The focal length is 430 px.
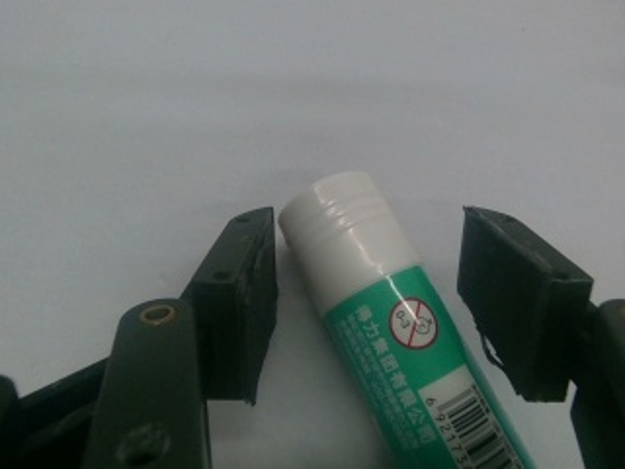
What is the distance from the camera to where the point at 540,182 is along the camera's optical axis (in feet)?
0.428

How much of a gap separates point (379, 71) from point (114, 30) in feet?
0.289

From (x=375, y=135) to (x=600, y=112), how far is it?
3.31 inches

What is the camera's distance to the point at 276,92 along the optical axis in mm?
135

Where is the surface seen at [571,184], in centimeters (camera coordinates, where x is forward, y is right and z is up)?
(13.1, 8.2, 1.6)

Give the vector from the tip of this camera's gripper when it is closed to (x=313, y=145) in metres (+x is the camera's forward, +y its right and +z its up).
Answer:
(0.017, -0.013, 0.029)

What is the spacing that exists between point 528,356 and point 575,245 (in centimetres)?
6.9

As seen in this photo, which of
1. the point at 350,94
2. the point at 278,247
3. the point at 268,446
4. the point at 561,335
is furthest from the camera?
the point at 350,94

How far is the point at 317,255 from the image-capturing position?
9.4 cm

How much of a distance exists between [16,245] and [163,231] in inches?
1.39

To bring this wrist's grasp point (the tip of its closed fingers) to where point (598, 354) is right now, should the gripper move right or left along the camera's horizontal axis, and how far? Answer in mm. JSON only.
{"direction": "right", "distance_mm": 29}

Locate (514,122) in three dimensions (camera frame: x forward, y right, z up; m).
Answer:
(0.140, 0.068, 0.038)

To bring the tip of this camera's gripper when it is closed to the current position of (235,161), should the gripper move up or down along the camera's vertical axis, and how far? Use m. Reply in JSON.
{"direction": "up", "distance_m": 0.023}

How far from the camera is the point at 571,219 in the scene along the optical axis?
0.413 feet

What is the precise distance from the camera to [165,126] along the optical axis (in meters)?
0.126

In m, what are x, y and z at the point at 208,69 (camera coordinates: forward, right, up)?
(0.136, -0.033, 0.053)

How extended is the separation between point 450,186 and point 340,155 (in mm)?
34

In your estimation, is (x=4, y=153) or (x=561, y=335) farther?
(x=4, y=153)

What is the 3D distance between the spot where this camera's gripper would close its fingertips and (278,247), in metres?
0.023

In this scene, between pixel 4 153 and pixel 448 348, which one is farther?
pixel 4 153

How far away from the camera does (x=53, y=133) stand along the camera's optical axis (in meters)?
0.122

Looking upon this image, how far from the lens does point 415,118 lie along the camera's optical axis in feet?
0.446

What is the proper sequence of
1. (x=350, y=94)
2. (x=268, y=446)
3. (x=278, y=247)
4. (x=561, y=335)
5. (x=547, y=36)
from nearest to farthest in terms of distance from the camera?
(x=561, y=335)
(x=268, y=446)
(x=278, y=247)
(x=350, y=94)
(x=547, y=36)

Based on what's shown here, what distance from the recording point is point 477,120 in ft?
0.453

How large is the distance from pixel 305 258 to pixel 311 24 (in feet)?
0.312

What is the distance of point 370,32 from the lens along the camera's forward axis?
150mm

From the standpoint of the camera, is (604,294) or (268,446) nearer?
(268,446)
